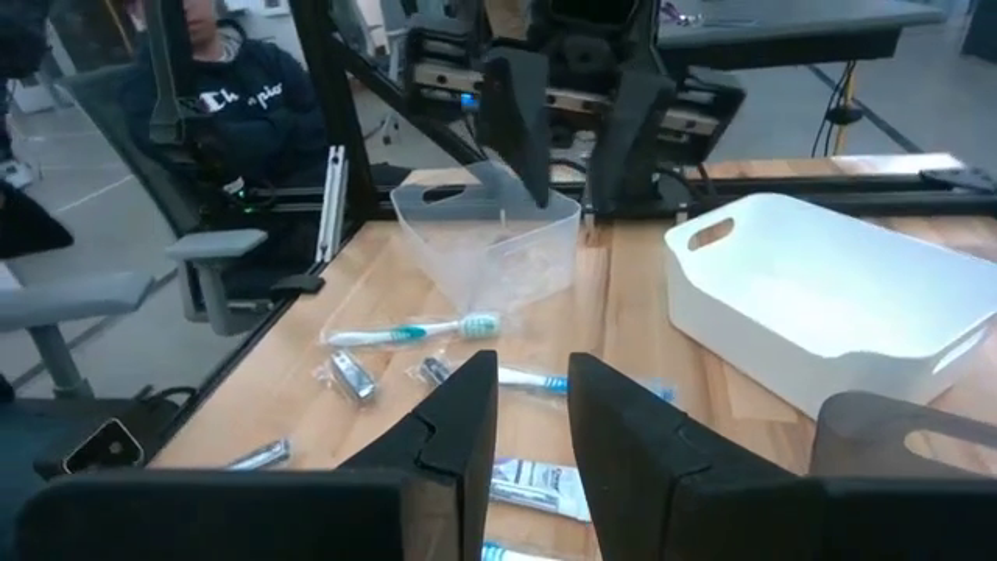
**In the photo, does the toothbrush at pixel x=479, y=326 appear to the left of the hand? Reply YES or NO.**
YES.

**What distance along the pointing axis separates the jaws from the white bin at pixel x=838, y=306 in millimeters?**
292 millimeters.

**Must the end effector translate rightward to align with the white bin at pixel x=838, y=306? Reply YES or NO.**
YES.

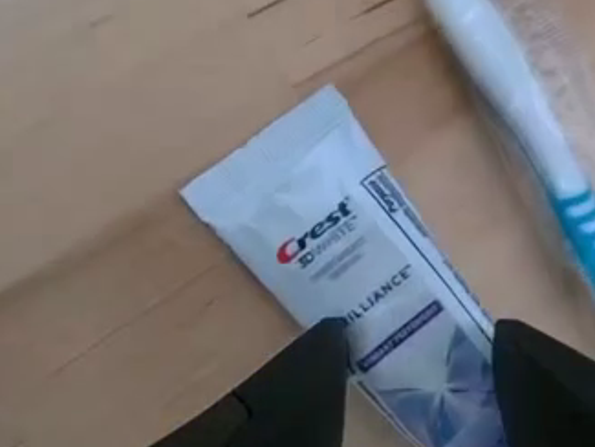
**In the photo, does the toothbrush appear to the left of the hand? Reply YES or NO.**
NO.

**What distance along the pointing axis separates the jaws from the toothbrush in millimeters?**
35 millimeters.

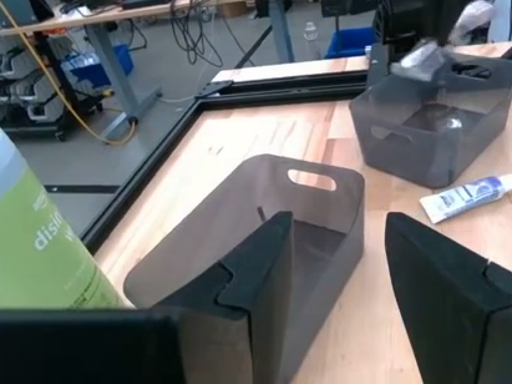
**In the photo, does the grey bin at pixel x=439, y=135 appear to the left of the hand? Reply YES or NO.**
NO.

**What distance along the pointing axis separates the jaws from the grey bin at pixel x=439, y=135 in millimeters?**
302 millimeters.

